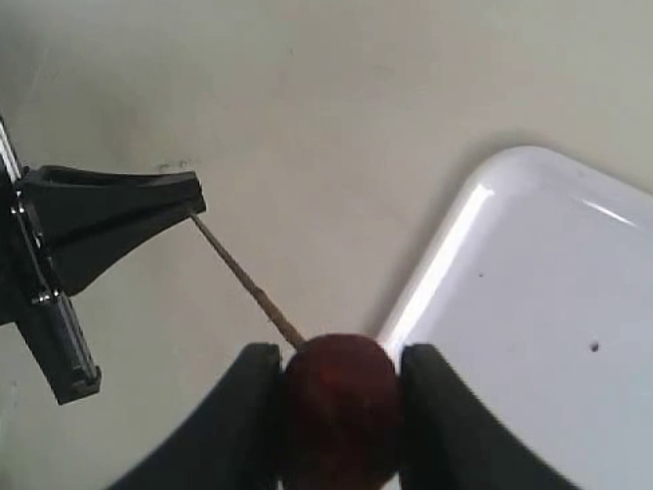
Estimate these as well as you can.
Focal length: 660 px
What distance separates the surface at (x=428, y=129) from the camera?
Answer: 33.5 cm
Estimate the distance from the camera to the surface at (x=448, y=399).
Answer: 9.5 cm
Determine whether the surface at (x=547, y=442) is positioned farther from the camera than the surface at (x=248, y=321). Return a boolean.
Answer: false
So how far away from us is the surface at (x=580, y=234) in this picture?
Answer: 26.2 cm
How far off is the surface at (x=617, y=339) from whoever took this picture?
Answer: 24.5 cm
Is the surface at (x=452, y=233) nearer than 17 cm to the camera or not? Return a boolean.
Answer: false
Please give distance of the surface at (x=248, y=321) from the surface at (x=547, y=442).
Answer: 20.4 cm
